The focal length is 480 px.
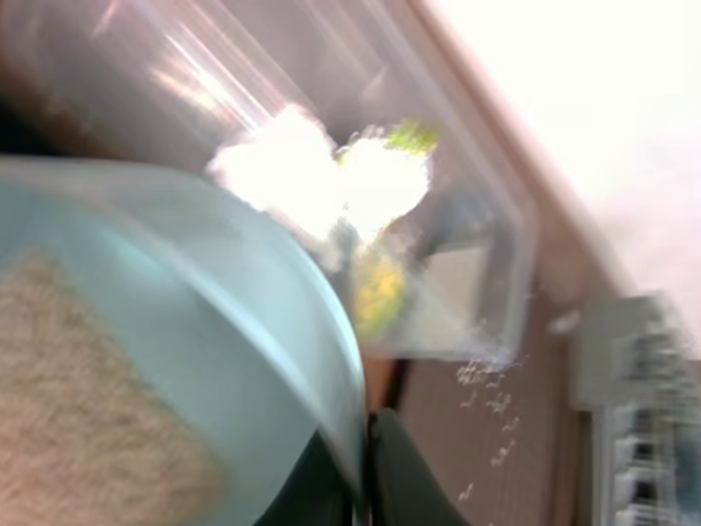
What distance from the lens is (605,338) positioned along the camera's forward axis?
2.084 feet

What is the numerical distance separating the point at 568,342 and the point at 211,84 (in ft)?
1.842

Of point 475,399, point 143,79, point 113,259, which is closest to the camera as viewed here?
point 113,259

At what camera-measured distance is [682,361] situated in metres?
0.736

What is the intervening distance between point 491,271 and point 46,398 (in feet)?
0.951

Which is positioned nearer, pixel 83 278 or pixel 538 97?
pixel 83 278

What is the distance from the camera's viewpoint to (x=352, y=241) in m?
0.336

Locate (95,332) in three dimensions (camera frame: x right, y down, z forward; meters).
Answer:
(-0.068, 0.019, 0.128)

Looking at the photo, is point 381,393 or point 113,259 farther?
point 381,393

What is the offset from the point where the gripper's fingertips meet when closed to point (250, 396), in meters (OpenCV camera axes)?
(-0.027, 0.001, 0.028)

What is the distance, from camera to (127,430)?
0.128m

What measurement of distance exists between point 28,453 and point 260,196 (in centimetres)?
18.7

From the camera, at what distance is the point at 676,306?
2.928 ft

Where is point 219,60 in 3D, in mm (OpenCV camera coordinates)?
(-80, -124, 291)

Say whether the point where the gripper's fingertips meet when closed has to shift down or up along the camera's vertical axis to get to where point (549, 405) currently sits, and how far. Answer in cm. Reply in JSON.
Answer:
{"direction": "down", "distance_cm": 13.6}

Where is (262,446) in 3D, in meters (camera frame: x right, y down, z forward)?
(-0.023, 0.048, 0.124)

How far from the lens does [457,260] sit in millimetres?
372

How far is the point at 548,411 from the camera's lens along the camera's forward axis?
1.806 feet

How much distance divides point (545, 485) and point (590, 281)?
1.205ft

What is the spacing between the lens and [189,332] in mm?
125

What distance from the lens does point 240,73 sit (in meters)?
0.301

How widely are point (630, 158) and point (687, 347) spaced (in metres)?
0.619

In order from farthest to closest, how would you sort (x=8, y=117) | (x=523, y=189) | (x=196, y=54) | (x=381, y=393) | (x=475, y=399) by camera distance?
(x=523, y=189), (x=475, y=399), (x=381, y=393), (x=196, y=54), (x=8, y=117)

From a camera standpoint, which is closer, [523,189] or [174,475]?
[174,475]

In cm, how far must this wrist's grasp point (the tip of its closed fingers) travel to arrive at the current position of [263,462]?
4.2

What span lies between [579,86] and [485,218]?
0.319 metres

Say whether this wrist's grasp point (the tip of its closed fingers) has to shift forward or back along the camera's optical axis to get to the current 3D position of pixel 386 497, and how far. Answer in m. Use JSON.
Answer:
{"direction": "back", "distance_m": 0.035}
